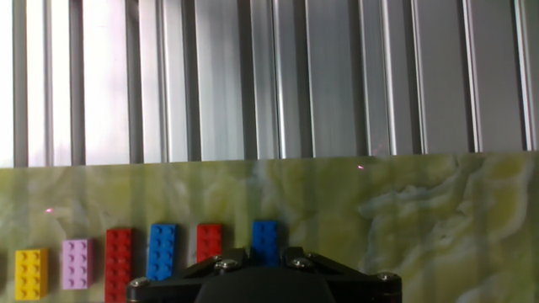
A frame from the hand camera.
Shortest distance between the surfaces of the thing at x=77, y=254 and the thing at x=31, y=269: 1.2 cm
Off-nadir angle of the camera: 4°
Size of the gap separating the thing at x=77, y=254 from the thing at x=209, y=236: 6.9 cm
